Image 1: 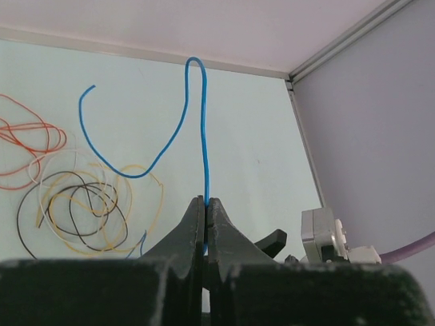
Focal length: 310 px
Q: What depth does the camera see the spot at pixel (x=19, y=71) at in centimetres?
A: 50.8 cm
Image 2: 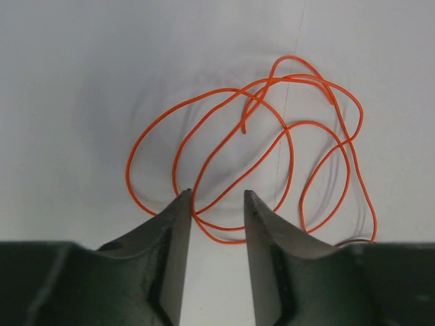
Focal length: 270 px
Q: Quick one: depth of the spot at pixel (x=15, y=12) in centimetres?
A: 12.3 cm
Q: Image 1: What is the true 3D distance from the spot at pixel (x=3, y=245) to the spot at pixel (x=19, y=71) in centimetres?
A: 28.2 cm
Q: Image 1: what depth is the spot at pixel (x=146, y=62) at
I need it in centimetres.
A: 65.3 cm
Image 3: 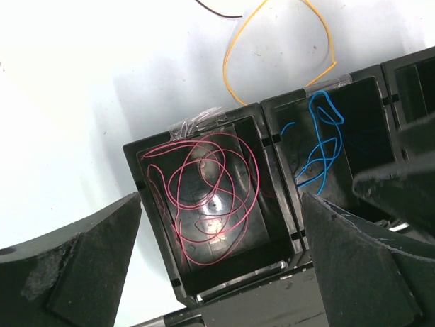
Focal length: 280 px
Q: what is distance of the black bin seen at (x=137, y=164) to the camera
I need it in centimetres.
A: 22.4 cm
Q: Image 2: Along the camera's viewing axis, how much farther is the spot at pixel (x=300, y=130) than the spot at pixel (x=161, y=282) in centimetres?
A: 9.6 cm
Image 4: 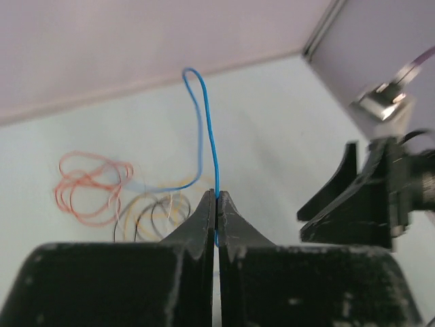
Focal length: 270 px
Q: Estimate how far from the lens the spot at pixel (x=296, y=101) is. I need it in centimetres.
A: 71.4 cm
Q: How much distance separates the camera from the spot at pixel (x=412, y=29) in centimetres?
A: 60.5 cm
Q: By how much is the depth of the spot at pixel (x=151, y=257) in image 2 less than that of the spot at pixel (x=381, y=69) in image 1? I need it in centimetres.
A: 68.2 cm
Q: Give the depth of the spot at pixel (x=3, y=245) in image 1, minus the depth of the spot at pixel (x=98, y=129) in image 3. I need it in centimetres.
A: 13.1 cm
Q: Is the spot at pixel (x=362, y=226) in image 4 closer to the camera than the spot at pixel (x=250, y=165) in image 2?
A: No
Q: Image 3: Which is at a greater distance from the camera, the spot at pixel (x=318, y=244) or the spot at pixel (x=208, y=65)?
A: The spot at pixel (x=208, y=65)
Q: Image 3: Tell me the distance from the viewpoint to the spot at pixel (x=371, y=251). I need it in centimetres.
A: 7.9 cm
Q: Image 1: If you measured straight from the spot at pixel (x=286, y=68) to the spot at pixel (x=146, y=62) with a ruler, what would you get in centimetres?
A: 43.5 cm
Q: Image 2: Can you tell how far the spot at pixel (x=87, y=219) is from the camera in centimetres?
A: 15.1 cm
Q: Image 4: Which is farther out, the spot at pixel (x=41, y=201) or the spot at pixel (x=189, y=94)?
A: The spot at pixel (x=189, y=94)
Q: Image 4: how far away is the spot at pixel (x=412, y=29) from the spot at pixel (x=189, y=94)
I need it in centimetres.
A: 53.6 cm
